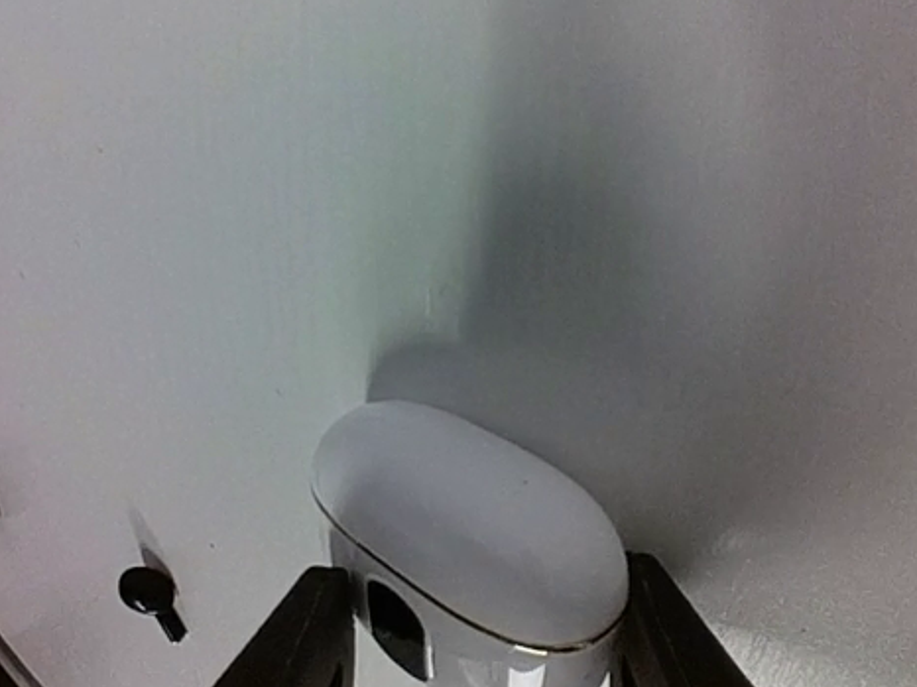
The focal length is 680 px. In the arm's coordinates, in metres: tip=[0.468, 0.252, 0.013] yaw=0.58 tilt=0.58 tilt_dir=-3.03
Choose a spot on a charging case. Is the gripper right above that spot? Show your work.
Charging case: pixel (485, 565)
Where the gripper would land: (473, 598)
Offset right in the picture ≈ 0.008 m
Offset up in the picture ≈ 0.018 m
Picture right, in the arm's axes = (cos(yaw), sin(yaw)) = (cos(0.58), sin(0.58)) = (0.836, 0.548)
Picture up, in the arm's axes = (-sin(yaw), cos(yaw)) = (-0.548, 0.836)
Move = offset right · picture right + offset up · picture up = 0.008 · (0.836, 0.548) + 0.018 · (-0.548, 0.836) = (-0.003, 0.019) m
New position = tip + move = (0.468, 0.252) + (-0.003, 0.019) = (0.465, 0.271) m
Distance to move = √((-0.003)² + 0.019²) = 0.019 m
Lined up (within 0.02 m)? 0.019 < 0.02, so yes
